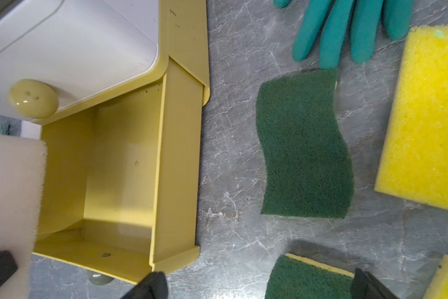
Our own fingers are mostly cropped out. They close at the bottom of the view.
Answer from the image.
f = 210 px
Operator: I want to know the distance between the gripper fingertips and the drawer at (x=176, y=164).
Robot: about 5.3 inches
